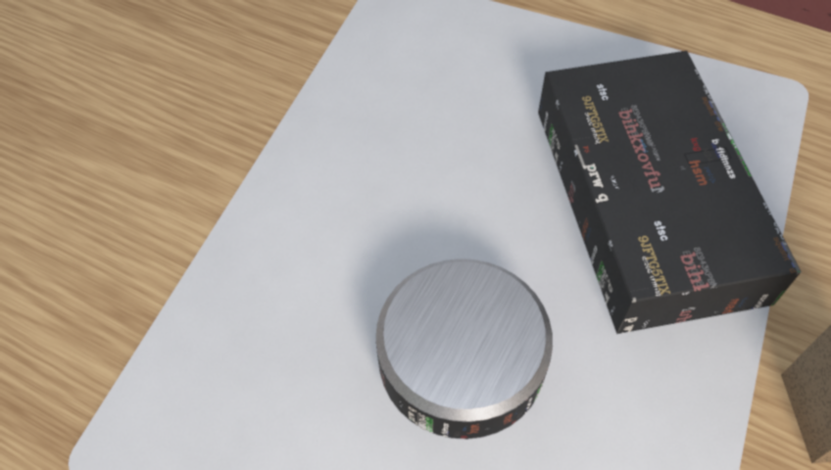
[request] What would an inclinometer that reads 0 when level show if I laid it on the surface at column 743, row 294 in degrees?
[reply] 90
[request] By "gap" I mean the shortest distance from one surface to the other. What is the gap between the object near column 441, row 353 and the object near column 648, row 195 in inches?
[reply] 1.6
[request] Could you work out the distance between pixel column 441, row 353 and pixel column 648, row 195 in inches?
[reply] 5.5
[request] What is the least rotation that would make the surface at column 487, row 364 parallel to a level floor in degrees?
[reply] 0
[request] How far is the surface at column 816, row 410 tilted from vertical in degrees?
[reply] 0
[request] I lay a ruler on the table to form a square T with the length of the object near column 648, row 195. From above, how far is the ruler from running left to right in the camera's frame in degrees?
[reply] 9
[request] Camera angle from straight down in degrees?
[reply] 32
